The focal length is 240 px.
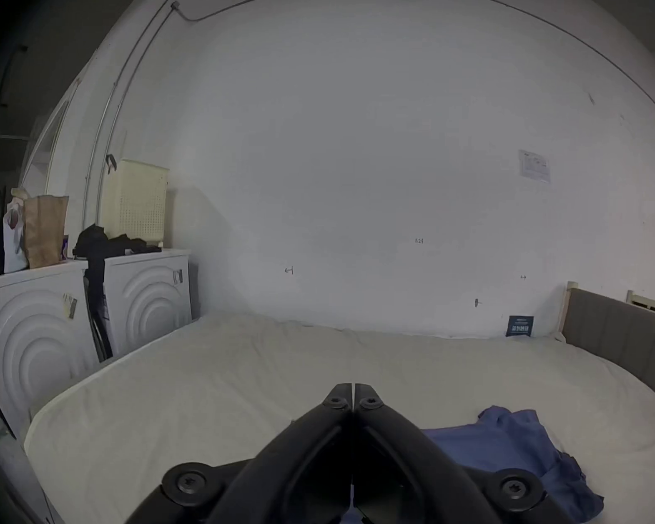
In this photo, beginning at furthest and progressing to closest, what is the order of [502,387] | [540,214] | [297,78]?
[297,78]
[540,214]
[502,387]

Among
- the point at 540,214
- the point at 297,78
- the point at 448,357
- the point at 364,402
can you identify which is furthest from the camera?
the point at 297,78

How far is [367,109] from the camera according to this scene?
3.582ft

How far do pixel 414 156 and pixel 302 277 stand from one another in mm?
841

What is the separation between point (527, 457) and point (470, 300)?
876 millimetres

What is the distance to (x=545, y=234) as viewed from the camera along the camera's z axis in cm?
92.4

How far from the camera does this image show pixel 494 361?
719 millimetres

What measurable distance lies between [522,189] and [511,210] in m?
0.155

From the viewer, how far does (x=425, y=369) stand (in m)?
0.711

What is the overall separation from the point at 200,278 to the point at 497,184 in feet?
5.856

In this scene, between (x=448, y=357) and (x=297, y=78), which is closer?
(x=448, y=357)

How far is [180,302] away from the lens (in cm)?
116.2

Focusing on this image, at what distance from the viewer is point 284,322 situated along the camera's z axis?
1.144 meters

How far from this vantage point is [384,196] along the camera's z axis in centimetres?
111.0

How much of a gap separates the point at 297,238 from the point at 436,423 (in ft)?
3.324

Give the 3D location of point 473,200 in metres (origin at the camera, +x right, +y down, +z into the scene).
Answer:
(0.714, -0.324, 1.014)

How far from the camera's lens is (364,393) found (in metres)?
0.093

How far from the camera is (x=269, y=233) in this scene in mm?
1246

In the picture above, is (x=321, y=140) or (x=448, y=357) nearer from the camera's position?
(x=448, y=357)

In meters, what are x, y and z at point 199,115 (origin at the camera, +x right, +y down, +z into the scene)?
(-0.910, -1.019, 1.316)

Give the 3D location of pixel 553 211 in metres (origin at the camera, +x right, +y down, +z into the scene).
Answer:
(1.243, -0.318, 0.900)

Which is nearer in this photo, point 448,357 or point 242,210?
point 448,357

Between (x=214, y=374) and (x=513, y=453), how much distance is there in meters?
0.815
